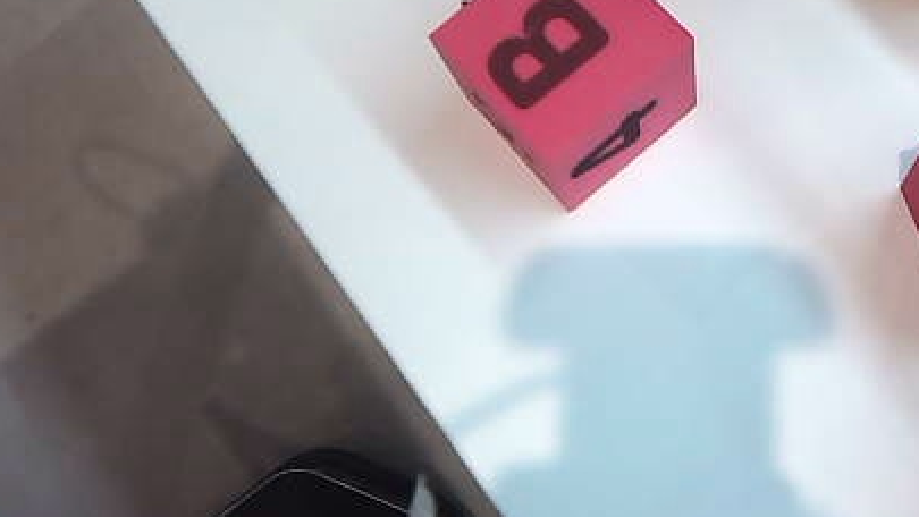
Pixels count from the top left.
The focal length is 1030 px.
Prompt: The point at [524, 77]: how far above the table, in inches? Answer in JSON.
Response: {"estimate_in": 2.0}

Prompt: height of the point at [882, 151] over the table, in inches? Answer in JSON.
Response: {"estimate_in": 0.0}

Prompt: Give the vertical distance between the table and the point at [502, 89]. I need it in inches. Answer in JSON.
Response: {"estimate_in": 2.0}

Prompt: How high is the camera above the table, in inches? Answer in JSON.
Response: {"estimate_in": 11.6}

